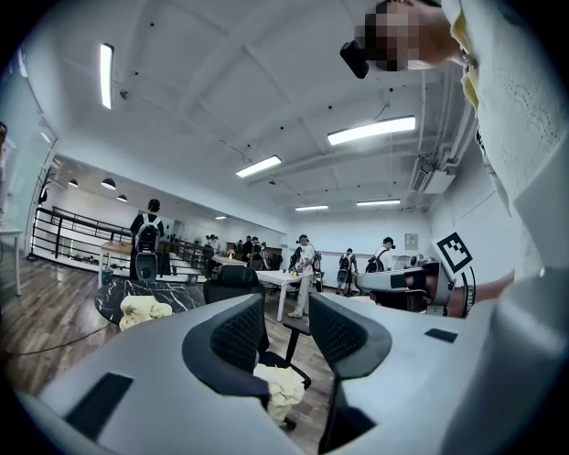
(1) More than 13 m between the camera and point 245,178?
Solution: nope
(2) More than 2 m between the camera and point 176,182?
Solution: yep
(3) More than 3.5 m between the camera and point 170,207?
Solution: yep
